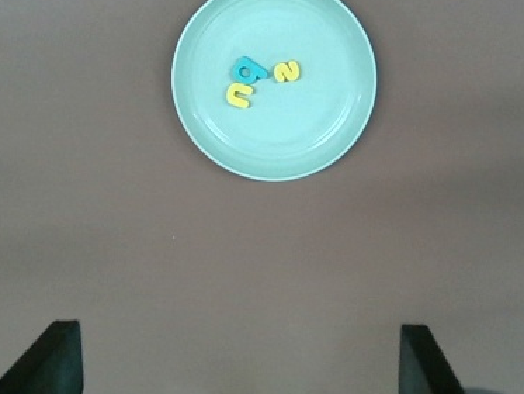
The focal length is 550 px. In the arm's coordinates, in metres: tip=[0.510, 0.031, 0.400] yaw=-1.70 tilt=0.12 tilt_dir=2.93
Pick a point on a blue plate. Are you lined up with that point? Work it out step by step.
Blue plate: pixel (298, 125)
Where the gripper would land: (270, 106)
Offset right in the image ≈ 0.028 m
Offset up in the image ≈ -0.020 m
Image right, in the arm's axes = (cos(yaw), sin(yaw)) = (cos(-1.70), sin(-1.70)) = (-0.129, -0.992)
Image up, in the arm's axes = (-sin(yaw), cos(yaw)) = (0.992, -0.129)
Move = offset right × image right + offset up × image up = 0.028 × (-0.129, -0.992) + (-0.020) × (0.992, -0.129) = (-0.023, -0.025) m
Goal = tip + move = (0.510, 0.031) + (-0.023, -0.025) = (0.487, 0.006) m
Distance to move = √((-0.023)² + (-0.025)²) = 0.034 m
Lined up (within 0.02 m)? 0.034 ≥ 0.02, so no
